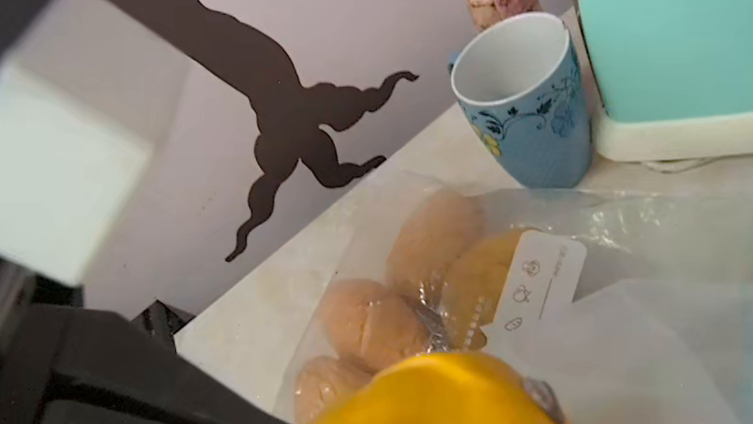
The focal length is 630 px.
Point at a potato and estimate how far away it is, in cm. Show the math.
Position in the image: (441, 232)
Endpoints: (402, 293), (464, 195)
Size in pixels = sqrt((464 - 402)^2 + (293 - 195)^2) = 116 px
Physical size ≈ 7.3 cm
Depth = focal length * physical size / size in pixels = 630 * 7.3 / 116 = 39.6 cm
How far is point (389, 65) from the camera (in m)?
0.597
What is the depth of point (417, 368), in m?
0.098
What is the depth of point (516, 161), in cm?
42.1
